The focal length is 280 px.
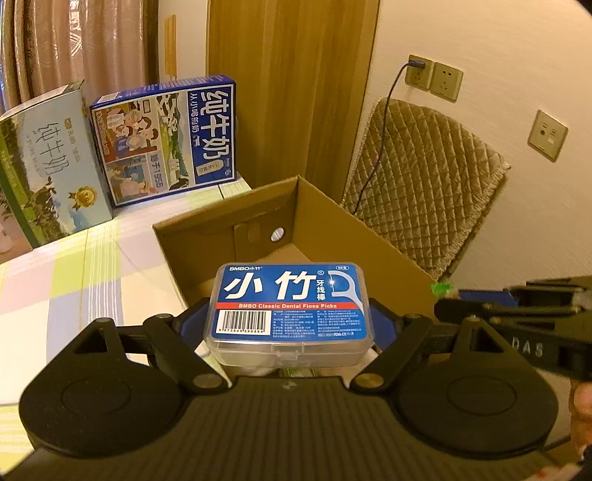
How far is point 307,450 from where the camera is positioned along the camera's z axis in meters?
0.039

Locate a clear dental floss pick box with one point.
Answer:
(291,311)

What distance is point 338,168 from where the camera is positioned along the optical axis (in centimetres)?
93.3

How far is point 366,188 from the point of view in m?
0.804

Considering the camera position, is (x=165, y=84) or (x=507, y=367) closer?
(x=507, y=367)

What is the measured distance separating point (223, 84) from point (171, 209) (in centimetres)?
26.0

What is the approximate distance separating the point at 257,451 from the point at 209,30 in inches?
24.88

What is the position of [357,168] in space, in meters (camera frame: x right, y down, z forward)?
(0.210, -0.201, 0.815)

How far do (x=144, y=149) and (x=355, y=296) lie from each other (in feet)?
1.587

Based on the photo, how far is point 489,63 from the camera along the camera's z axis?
0.414 m

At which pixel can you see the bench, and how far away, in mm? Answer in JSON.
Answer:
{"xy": [74, 281], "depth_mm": 352}

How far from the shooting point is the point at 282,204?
38.6 centimetres

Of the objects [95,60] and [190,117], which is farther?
[95,60]

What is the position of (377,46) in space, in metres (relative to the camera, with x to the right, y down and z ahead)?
(0.265, -0.564, 0.661)

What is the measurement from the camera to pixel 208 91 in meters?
0.443

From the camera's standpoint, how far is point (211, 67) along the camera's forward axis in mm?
498

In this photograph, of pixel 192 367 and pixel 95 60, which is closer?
pixel 192 367

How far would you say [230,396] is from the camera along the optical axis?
0.054 m

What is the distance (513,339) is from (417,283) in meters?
0.169
